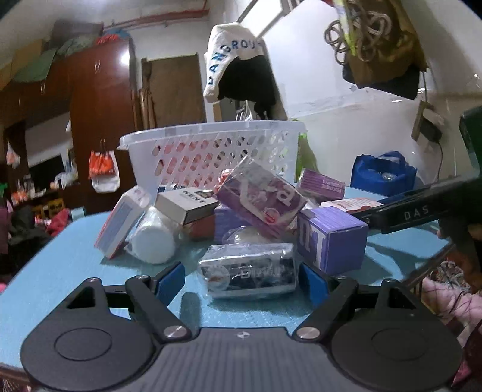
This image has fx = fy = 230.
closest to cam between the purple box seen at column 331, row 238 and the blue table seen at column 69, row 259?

purple box

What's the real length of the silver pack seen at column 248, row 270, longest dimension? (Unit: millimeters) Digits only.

63

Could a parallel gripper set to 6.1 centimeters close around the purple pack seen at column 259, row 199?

Yes

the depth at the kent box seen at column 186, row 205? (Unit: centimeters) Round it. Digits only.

20

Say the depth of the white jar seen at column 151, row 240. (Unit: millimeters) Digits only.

190

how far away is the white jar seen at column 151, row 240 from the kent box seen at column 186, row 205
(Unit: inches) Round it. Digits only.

2

